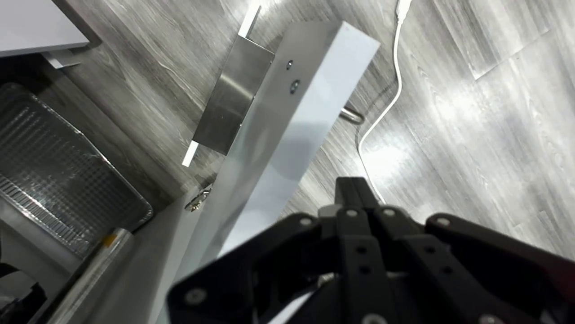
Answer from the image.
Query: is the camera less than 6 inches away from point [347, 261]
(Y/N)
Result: Y
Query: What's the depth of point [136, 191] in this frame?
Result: ~40.9 inches
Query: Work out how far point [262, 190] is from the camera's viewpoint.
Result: ~5.8 inches
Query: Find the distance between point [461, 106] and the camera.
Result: ~38.8 inches
